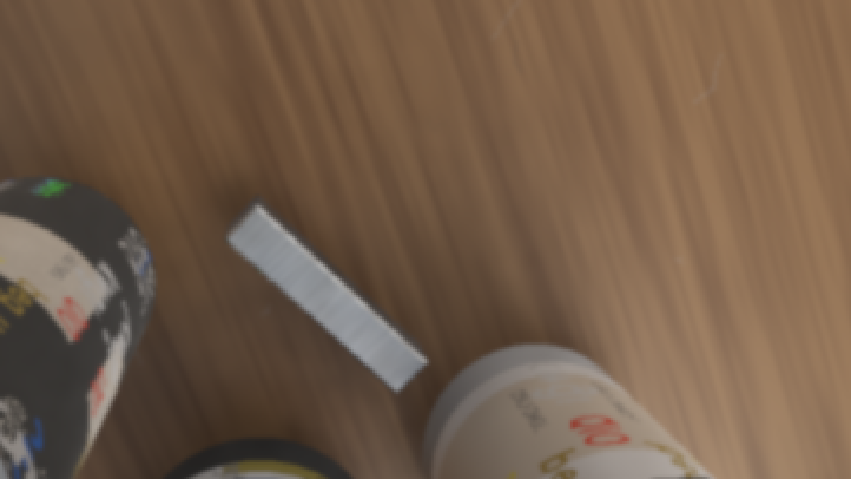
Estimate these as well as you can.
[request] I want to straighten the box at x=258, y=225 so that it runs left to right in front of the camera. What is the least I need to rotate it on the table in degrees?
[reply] 45
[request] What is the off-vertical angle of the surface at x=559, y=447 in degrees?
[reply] 0
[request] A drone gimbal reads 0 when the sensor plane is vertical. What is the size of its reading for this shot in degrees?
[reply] 75
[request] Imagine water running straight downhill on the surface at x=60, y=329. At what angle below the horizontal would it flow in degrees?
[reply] 90
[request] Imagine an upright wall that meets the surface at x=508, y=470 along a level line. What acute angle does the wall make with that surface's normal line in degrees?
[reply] 90
